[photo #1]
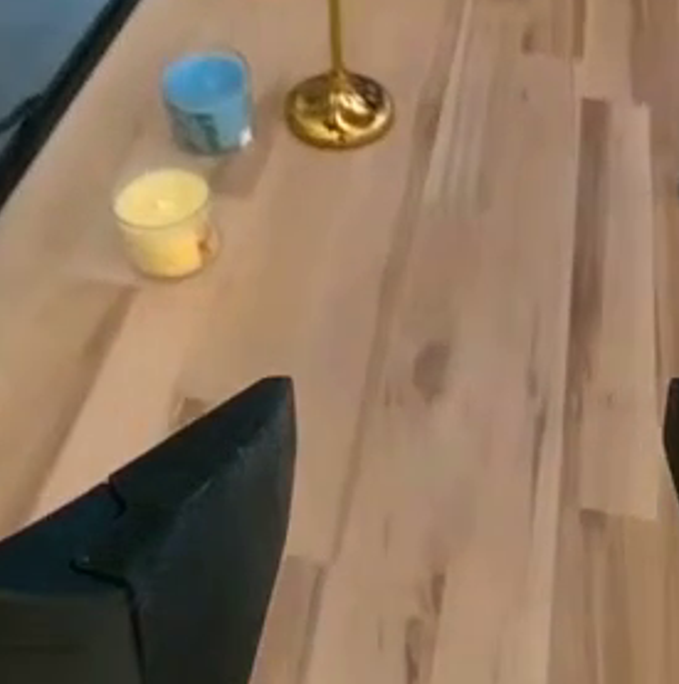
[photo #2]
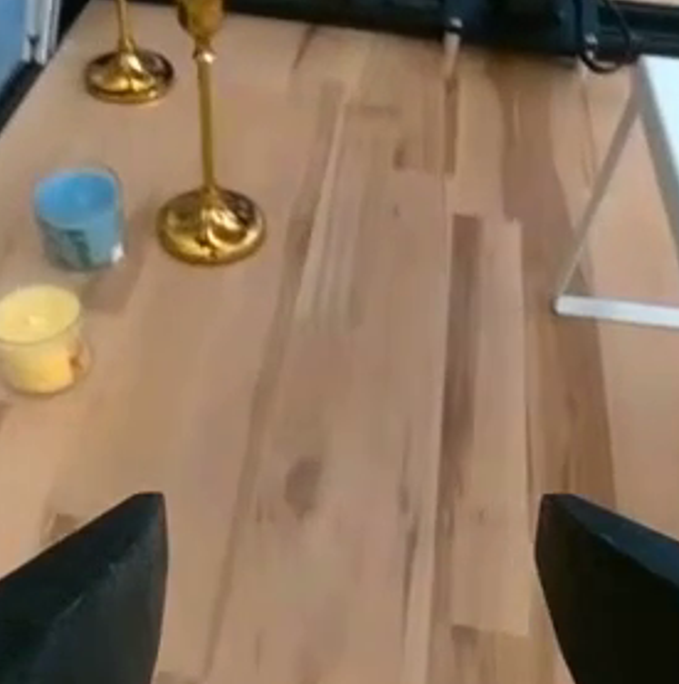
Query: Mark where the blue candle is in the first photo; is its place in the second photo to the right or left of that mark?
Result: left
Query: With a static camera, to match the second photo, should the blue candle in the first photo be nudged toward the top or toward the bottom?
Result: toward the bottom
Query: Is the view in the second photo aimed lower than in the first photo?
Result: no
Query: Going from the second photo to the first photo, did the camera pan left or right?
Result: left
